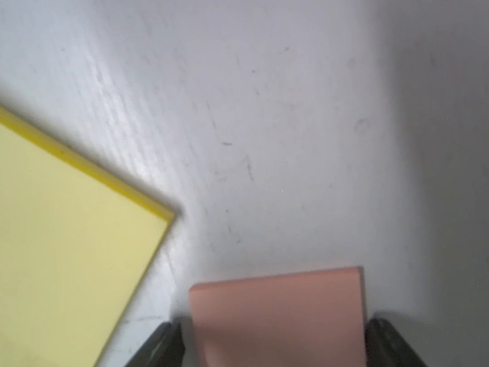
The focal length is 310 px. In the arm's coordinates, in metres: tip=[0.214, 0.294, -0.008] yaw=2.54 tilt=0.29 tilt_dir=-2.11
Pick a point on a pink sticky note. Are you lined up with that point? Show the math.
Pink sticky note: pixel (278, 328)
Where the gripper would land: (269, 337)
Gap right in the image ≈ 0.002 m
Gap up in the image ≈ 0.015 m
Image right, in the arm's axes = (cos(yaw), sin(yaw)) = (cos(2.54), sin(2.54)) = (-0.824, 0.566)
Image up, in the arm's axes = (-sin(yaw), cos(yaw)) = (-0.566, -0.824)
Move = gap right × image right + gap up × image up = 0.002 × (-0.824, 0.566) + 0.015 × (-0.566, -0.824) = (-0.010, -0.011) m
Target = tip + move = (0.214, 0.294) + (-0.010, -0.011) = (0.204, 0.283) m
Distance to move = √((-0.010)² + (-0.011)²) = 0.015 m
Lined up (within 0.02 m)? 0.015 < 0.02, so yes
